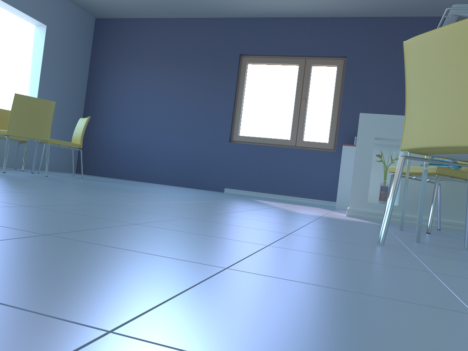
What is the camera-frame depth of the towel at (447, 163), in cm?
249.2
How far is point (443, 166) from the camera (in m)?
2.48
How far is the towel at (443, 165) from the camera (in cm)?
249.2
